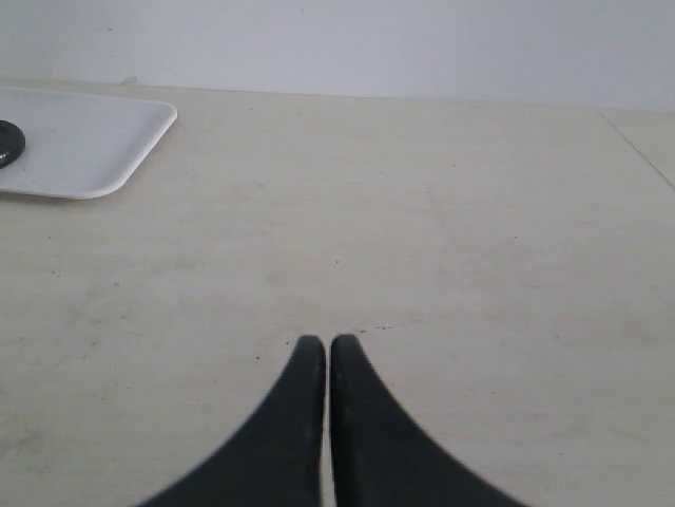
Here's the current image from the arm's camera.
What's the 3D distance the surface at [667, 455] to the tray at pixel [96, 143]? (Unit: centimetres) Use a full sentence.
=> Measured point to point, the surface at [667, 455] and the tray at pixel [96, 143] are 52.8 centimetres apart.
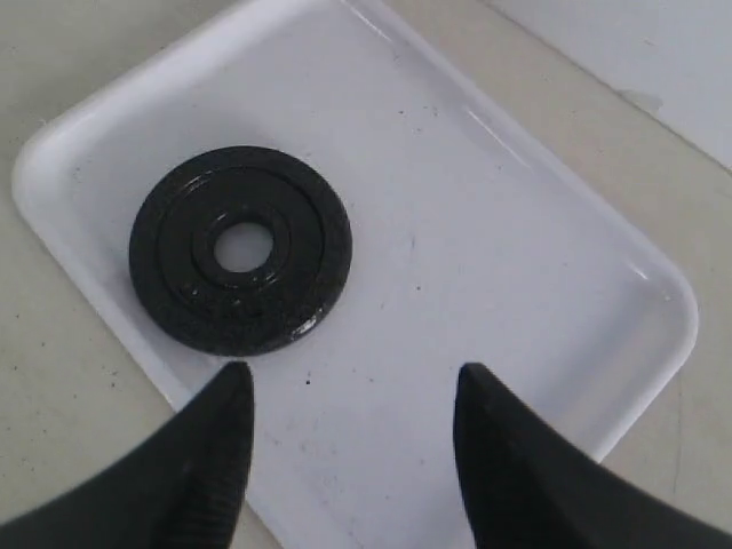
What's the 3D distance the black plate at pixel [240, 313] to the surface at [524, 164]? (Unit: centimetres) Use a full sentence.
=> Measured point to point, the black plate at pixel [240, 313] and the surface at [524, 164] are 15.6 centimetres apart.
